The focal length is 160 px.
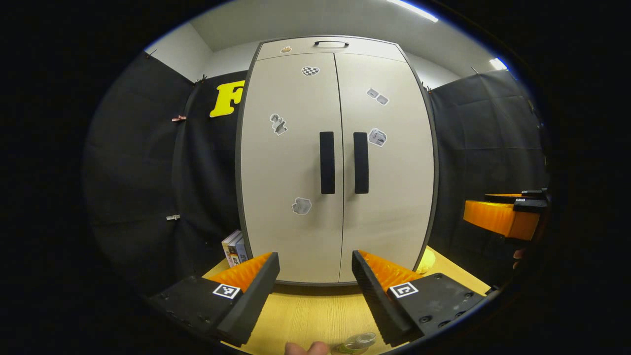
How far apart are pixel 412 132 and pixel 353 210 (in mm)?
270

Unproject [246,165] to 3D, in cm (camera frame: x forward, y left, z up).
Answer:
(36.9, 17.1, 4.1)

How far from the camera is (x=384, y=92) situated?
320mm

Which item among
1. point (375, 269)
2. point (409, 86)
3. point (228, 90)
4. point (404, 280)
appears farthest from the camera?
point (228, 90)

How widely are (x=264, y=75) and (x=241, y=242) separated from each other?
646 mm

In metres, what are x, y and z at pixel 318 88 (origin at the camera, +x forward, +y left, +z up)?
(0.335, -0.010, 0.261)

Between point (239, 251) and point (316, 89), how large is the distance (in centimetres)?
64.1

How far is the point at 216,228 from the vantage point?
0.87 metres

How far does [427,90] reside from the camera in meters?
0.88

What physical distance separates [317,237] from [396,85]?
512mm

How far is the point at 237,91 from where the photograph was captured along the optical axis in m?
0.83

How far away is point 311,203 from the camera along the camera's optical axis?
1.202 feet

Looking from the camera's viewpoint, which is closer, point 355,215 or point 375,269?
point 375,269

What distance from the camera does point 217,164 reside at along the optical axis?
0.85 m

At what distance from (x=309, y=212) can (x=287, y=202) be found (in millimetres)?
60

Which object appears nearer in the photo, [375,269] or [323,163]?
[375,269]

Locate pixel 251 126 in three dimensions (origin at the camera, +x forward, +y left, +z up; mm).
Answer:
(359, 162, 157)

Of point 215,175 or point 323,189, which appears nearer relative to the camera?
point 323,189

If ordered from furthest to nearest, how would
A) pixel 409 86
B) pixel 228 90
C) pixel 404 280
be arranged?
1. pixel 228 90
2. pixel 409 86
3. pixel 404 280

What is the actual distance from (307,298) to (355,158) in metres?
0.57

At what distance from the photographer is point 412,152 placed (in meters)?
0.34

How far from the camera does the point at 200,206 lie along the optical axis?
32.84 inches

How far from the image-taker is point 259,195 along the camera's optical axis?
1.229 feet
